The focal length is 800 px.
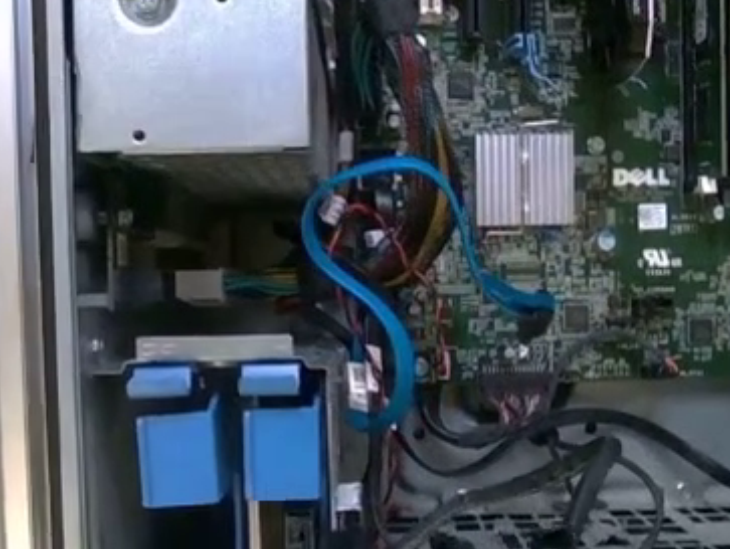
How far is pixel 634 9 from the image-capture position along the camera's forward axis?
0.966ft

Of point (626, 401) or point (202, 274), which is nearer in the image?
point (202, 274)

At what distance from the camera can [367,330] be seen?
312 mm

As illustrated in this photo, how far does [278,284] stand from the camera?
11.70 inches

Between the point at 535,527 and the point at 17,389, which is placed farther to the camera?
the point at 17,389

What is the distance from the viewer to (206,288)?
0.909 ft

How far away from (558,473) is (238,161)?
0.213 meters

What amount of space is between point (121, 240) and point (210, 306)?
0.055 meters

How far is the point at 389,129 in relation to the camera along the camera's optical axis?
353 millimetres

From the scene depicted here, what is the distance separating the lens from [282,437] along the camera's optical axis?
223 millimetres

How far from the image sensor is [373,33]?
0.311m

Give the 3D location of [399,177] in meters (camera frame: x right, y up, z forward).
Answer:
(0.014, 0.040, 0.338)

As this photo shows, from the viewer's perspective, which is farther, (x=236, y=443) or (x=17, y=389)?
(x=17, y=389)

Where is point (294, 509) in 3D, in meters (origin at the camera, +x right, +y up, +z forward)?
(-0.020, -0.068, 0.229)

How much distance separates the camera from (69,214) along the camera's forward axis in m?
0.218

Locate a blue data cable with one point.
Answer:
(365, 288)

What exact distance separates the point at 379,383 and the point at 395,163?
0.091m

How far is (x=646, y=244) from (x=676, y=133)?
0.052 meters
